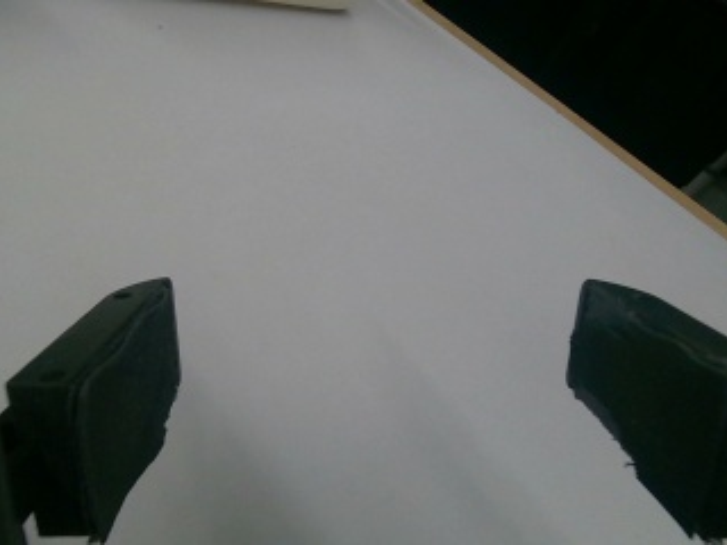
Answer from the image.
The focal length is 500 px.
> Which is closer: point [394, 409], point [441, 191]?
I'd say point [394, 409].
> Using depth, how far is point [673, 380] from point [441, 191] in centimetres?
The distance is about 20.3 centimeters.
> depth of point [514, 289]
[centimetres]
Point [514, 289] sits about 23.3 centimeters away.
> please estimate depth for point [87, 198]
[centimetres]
Maybe 17.1 centimeters.
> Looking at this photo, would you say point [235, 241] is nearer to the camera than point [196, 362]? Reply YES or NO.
NO
